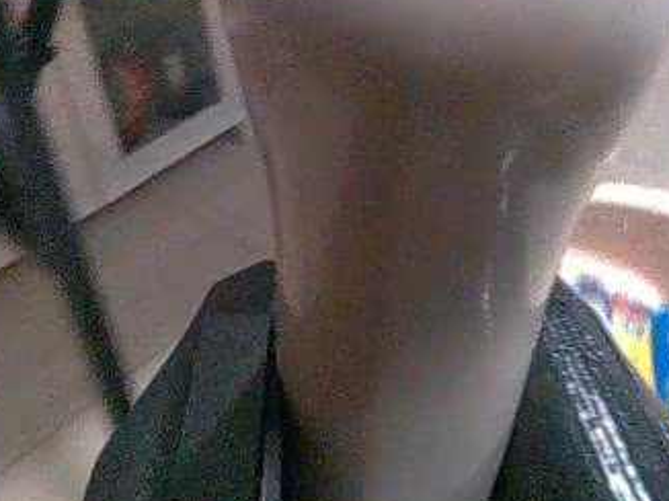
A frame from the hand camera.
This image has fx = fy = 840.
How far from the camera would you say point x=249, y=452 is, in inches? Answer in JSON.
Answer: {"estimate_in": 2.5}
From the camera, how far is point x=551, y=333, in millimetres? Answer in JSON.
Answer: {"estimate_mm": 71}
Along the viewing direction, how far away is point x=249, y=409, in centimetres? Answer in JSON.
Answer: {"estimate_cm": 6.7}
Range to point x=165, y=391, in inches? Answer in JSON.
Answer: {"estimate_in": 2.8}
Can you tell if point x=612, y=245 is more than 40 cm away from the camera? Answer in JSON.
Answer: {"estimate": true}
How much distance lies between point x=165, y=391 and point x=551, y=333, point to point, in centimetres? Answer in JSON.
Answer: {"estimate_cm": 3.3}
